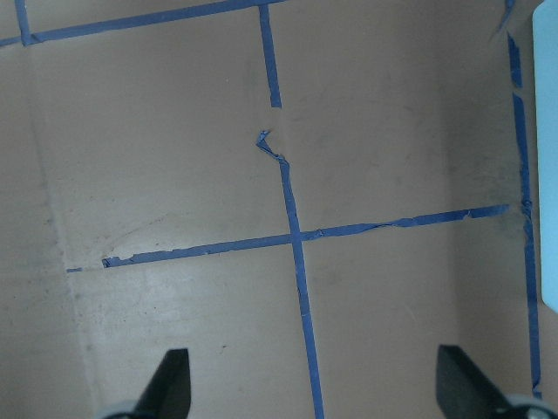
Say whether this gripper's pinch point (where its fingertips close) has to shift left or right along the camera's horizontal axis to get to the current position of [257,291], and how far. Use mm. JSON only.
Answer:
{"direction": "left", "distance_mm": 39}

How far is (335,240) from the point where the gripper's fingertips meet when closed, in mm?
268

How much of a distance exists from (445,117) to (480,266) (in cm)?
15.9

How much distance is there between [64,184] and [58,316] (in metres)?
0.15

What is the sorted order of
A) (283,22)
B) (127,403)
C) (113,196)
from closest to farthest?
1. (283,22)
2. (113,196)
3. (127,403)

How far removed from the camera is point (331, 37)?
0.40 m

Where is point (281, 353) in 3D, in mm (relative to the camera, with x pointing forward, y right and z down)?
(441, -3, 160)

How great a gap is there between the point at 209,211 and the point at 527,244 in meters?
0.33

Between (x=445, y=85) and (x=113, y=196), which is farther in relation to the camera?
(x=113, y=196)

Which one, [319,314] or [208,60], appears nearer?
[208,60]

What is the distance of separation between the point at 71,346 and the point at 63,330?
0.02 metres

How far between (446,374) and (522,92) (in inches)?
14.13

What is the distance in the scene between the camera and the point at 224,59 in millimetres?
401

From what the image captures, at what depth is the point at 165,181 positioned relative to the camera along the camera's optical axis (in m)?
0.42

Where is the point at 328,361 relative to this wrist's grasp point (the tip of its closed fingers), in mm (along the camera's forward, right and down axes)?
(281, 37, 109)

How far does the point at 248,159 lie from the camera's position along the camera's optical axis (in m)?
0.41

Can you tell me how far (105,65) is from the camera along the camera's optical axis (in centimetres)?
40.6

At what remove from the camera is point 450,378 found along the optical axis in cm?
13.3

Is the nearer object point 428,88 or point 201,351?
point 428,88

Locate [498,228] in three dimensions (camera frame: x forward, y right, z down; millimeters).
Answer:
(415, 221, 22)

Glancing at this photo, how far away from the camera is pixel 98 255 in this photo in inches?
17.05

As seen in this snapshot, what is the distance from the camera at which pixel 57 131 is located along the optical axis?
0.42m

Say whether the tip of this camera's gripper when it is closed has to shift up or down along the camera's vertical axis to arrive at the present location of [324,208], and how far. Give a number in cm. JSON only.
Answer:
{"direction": "up", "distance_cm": 5.9}

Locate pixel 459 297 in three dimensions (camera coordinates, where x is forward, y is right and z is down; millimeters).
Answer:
(426, 186, 96)

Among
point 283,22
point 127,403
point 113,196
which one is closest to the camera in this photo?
point 283,22

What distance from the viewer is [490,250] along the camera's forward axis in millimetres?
418

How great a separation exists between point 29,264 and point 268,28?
357 millimetres
